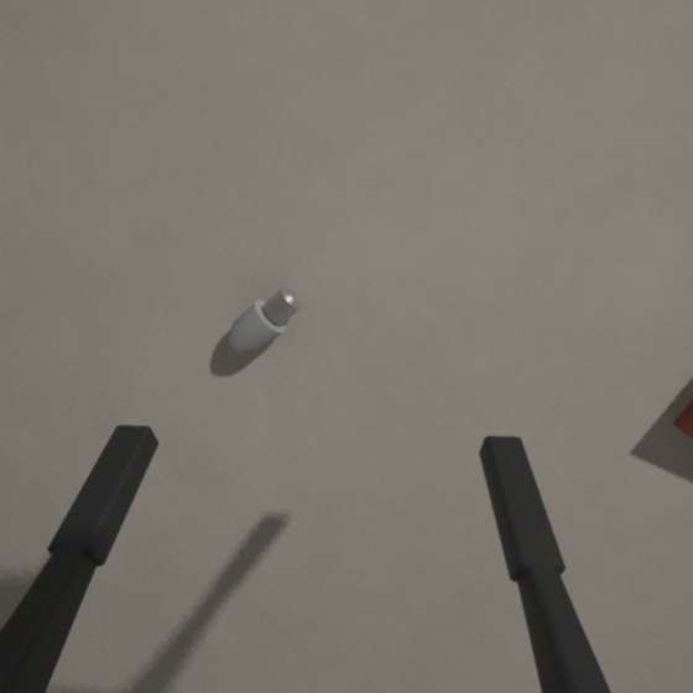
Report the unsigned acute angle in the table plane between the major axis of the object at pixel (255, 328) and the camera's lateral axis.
About 40°
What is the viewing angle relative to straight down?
About 20°
